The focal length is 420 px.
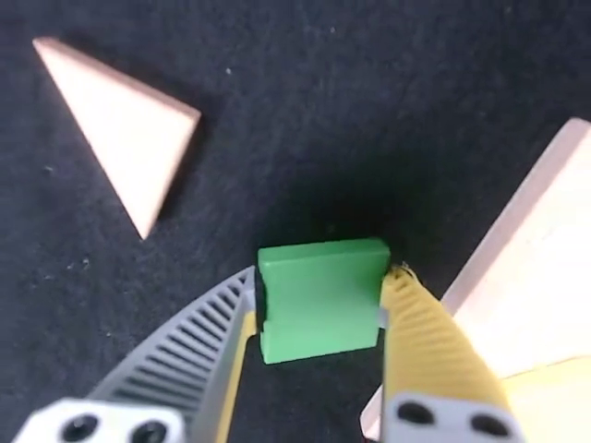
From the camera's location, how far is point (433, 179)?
4.23 inches

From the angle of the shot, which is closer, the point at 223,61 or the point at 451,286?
the point at 223,61

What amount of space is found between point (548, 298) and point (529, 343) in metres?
0.018

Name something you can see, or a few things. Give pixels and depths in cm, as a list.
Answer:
- pale peach triangle (125,130): 9.3 cm
- square (321,308): 11.6 cm

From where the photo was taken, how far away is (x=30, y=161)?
10.6 cm

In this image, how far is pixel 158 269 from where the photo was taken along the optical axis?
0.119 m

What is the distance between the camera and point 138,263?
11.8cm

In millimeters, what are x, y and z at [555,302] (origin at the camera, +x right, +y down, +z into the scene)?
(78, 25, 121)

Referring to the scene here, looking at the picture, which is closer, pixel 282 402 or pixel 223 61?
pixel 223 61

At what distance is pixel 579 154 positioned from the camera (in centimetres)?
9.8

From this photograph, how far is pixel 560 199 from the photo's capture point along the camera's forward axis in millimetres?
104

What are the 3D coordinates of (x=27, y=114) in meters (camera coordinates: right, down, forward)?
(-0.061, -0.024, 0.100)

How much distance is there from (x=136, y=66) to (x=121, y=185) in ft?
0.089

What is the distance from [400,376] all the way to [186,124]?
0.226 ft

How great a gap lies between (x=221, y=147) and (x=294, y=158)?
18 millimetres

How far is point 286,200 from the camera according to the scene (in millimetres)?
111

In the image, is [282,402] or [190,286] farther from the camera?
[282,402]

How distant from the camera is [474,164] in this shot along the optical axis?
0.344 feet
